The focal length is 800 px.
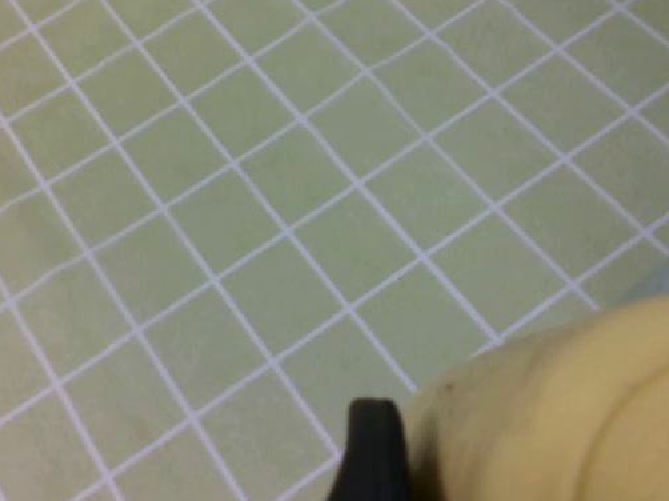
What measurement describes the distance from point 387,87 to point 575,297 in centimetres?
14.6

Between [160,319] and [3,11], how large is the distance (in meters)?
0.234

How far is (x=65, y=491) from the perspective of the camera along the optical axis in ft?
1.082

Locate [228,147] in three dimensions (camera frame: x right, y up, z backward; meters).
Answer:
(-0.054, 0.053, -0.409)

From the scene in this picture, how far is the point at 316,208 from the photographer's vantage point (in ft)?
1.271

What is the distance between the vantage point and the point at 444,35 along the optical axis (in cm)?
43.4

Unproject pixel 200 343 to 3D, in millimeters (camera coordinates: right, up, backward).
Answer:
(-60, -41, -357)

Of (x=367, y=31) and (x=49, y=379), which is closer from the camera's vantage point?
(x=49, y=379)

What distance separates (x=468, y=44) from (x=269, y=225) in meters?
0.148

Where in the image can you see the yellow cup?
(601, 428)

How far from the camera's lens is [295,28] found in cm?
44.5

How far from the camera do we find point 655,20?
427mm

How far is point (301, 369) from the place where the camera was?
34.8 centimetres

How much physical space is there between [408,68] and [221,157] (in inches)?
4.31

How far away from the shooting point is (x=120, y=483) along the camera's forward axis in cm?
33.0

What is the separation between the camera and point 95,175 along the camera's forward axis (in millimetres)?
407

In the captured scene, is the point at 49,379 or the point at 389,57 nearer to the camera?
the point at 49,379
